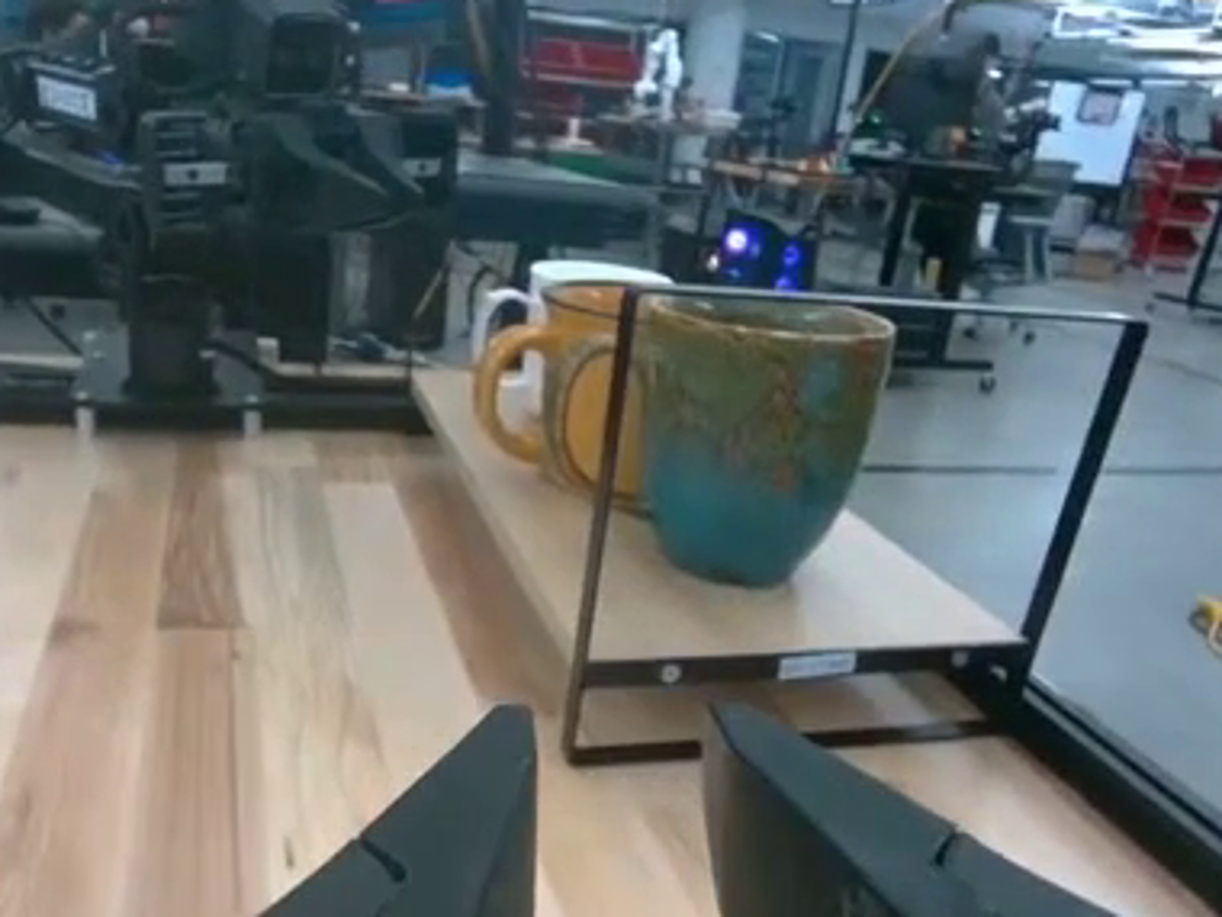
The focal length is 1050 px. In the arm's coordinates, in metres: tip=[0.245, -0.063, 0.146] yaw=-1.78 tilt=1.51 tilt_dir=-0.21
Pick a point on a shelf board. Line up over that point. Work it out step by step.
Shelf board: at (860, 603)
Where the gripper would land: below the image
Offset right in the image: about 0.158 m
Offset up in the image: about 0.321 m
Image right, in the arm's axes = (cos(yaw), sin(yaw)) = (cos(-1.78), sin(-1.78)) = (-0.208, -0.978)
Image up, in the arm's axes = (-sin(yaw), cos(yaw)) = (0.978, -0.208)
Move = offset right * image right + offset up * image up = 0.158 * (-0.208, -0.978) + 0.321 * (0.978, -0.208) = (0.281, -0.221) m
Target = tip + move = (0.245, -0.063) + (0.281, -0.221) = (0.526, -0.284) m
Distance to move = sqrt(0.281^2 + (-0.221)^2) = 0.357 m
Lined up already (within 0.02 m)? 0.357 >= 0.02, so no
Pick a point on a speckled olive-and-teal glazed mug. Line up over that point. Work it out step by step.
Speckled olive-and-teal glazed mug: at (760, 368)
Where the gripper would land: below the image
Offset right in the image: about 0.086 m
Offset up in the image: about 0.309 m
Image right, in the arm's axes = (cos(yaw), sin(yaw)) = (cos(-1.78), sin(-1.78)) = (-0.208, -0.978)
Image up, in the arm's axes = (-sin(yaw), cos(yaw)) = (0.978, -0.208)
Move = offset right * image right + offset up * image up = 0.086 * (-0.208, -0.978) + 0.309 * (0.978, -0.208) = (0.284, -0.148) m
Target = tip + move = (0.245, -0.063) + (0.284, -0.148) = (0.529, -0.211) m
Distance to move = sqrt(0.284^2 + (-0.148)^2) = 0.320 m
Lined up already (within 0.02 m)? 0.320 >= 0.02, so no
